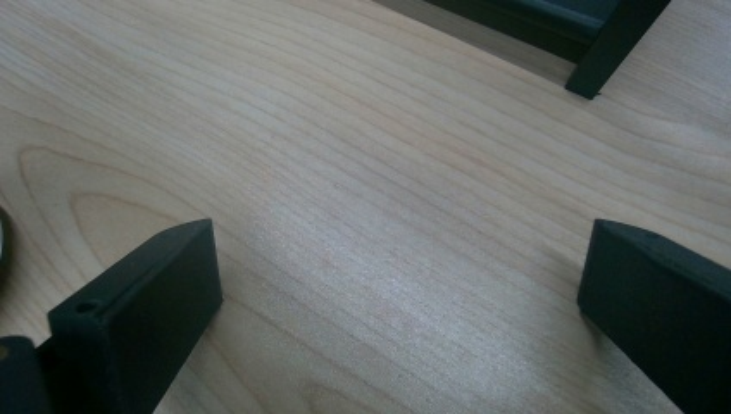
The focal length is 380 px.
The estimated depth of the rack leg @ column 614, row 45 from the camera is 8.2 cm.
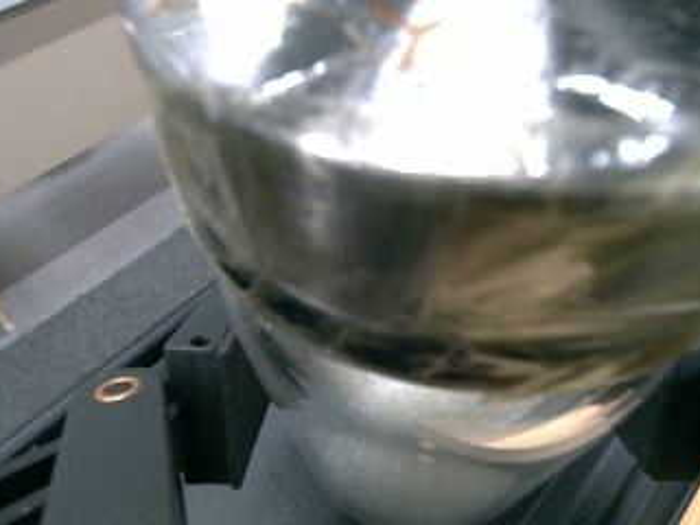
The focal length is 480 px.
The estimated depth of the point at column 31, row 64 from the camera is 109.5 cm.
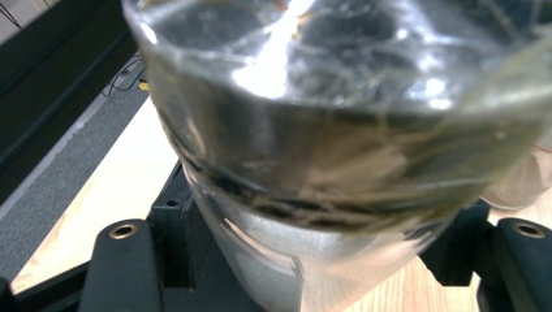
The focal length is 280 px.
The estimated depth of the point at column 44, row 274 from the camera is 30.9 cm.
